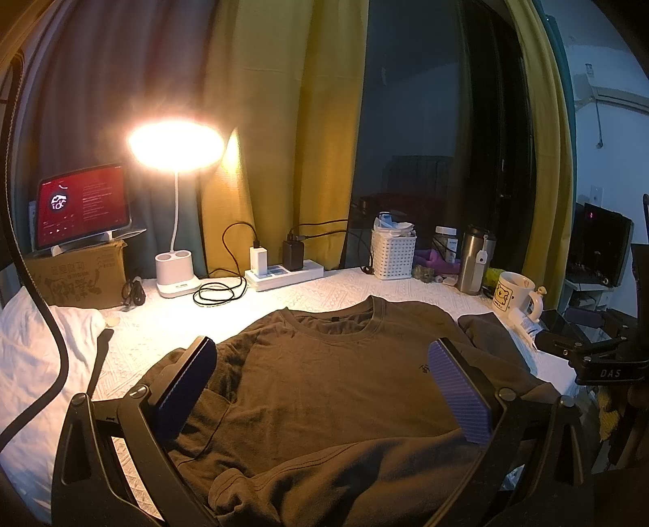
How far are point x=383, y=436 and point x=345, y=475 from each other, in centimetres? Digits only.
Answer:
7.7
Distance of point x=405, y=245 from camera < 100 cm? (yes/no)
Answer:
Yes
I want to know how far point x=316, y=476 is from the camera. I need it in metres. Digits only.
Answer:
0.159
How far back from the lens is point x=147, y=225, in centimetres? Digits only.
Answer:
45.5
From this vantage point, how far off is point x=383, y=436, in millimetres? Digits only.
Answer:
219
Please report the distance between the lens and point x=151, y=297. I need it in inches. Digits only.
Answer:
17.5
